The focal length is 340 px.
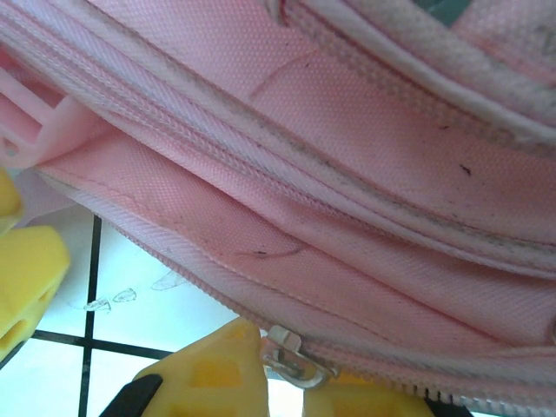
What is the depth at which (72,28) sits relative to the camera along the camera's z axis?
0.07m

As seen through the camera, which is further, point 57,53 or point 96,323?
point 96,323

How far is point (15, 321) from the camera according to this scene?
0.10 metres

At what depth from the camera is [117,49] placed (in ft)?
0.21

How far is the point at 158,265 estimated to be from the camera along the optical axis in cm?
13.3

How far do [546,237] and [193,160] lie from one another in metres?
0.07

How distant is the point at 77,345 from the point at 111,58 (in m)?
0.12

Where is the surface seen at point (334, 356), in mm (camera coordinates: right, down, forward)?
(11, 28, 66)

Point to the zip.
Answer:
[174, 261]

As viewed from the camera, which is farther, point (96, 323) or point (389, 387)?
point (96, 323)

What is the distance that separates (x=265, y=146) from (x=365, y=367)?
44 millimetres

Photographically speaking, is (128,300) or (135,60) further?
(128,300)

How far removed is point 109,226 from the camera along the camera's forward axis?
13.8 centimetres

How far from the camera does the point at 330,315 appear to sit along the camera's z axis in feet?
0.21

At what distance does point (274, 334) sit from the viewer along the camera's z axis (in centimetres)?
6.7

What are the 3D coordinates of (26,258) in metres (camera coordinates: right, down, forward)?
(-0.075, 0.014, 0.101)

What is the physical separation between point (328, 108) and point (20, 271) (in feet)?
0.33

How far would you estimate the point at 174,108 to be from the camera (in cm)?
6.4
